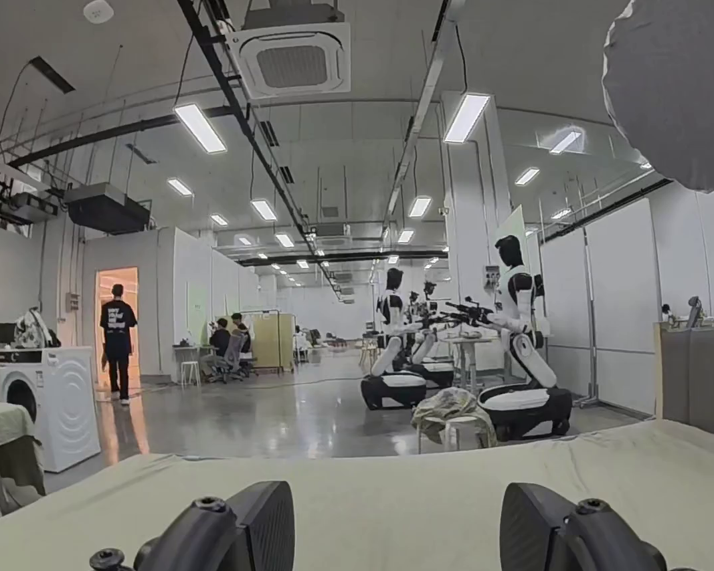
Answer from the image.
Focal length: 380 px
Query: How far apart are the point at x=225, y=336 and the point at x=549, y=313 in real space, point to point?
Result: 573.0 cm
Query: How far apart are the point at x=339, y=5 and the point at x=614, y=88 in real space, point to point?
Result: 452.1 cm
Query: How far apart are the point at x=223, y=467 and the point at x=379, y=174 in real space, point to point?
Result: 892.0 cm
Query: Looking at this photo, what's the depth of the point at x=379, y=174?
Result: 925.6 cm
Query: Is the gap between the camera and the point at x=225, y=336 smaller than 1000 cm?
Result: yes
